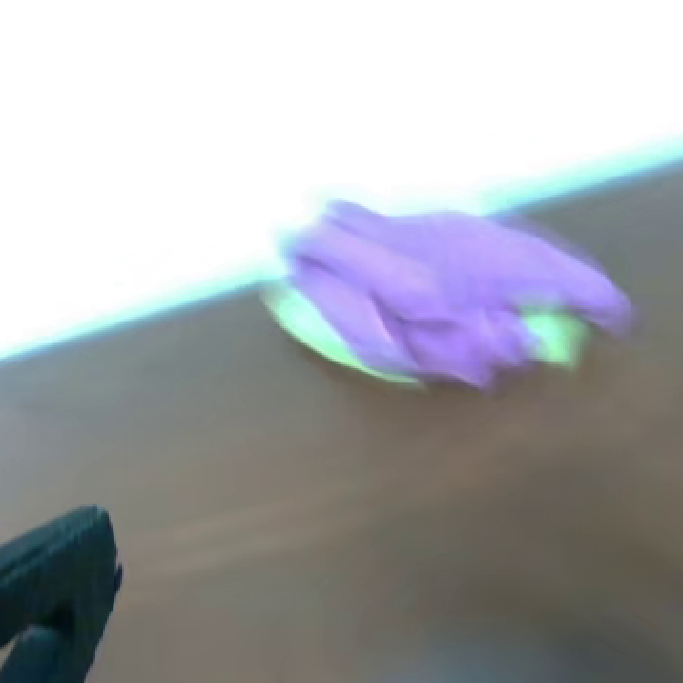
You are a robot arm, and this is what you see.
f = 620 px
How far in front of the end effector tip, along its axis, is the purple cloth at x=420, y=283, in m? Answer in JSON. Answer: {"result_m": 0.329}
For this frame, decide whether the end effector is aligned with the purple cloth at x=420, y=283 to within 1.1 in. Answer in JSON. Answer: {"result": false}
